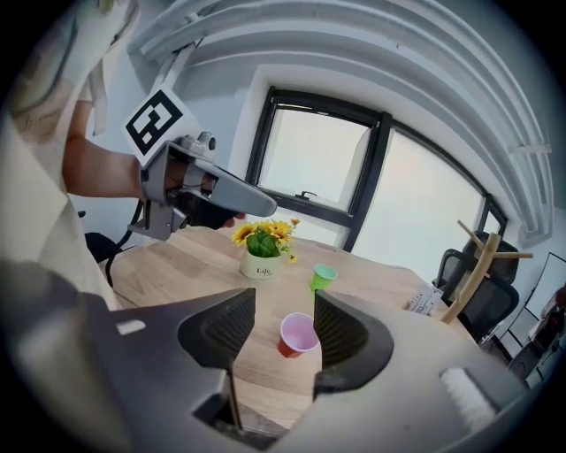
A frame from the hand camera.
1. Distance of the surface at x=248, y=158 from the lens?
a. 55 cm
b. 96 cm
c. 165 cm
d. 32 cm
b
2. Distance of the surface at x=273, y=107 from the lens?
a. 35 cm
b. 86 cm
c. 22 cm
d. 55 cm
b
3. Distance of the surface at x=179, y=245 from the lens?
a. 20 cm
b. 29 cm
c. 42 cm
c
